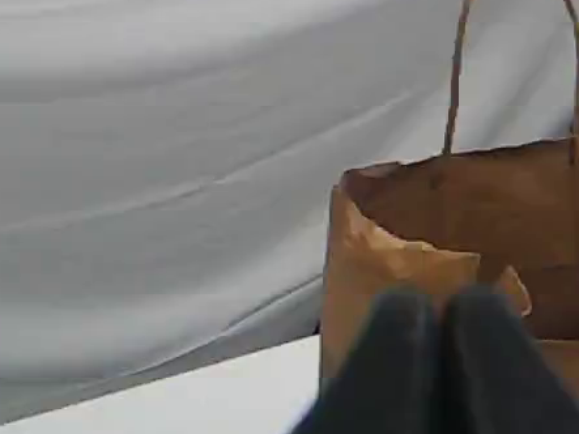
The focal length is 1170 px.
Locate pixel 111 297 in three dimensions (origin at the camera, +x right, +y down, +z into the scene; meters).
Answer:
(-0.211, 0.094, 1.470)

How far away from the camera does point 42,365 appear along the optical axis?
1458mm

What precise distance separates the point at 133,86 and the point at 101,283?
0.26 m

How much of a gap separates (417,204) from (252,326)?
1.06 m

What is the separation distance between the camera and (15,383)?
1454mm

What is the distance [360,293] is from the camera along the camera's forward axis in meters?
0.47

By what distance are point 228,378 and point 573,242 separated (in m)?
0.40

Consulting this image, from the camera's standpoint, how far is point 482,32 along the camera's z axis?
1.54 meters

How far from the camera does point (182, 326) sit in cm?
151.9

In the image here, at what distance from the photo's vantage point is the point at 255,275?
1537mm

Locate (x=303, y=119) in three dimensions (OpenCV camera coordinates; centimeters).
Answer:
(1.7, -12.0, 146.1)

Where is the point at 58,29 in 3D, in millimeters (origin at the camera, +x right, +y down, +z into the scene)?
(-243, -199, 1270)

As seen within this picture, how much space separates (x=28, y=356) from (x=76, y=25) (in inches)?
16.26

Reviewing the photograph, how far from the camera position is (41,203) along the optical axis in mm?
1368

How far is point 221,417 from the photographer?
846mm

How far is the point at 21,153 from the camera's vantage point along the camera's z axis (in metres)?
1.33

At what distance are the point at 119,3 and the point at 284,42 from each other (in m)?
0.20
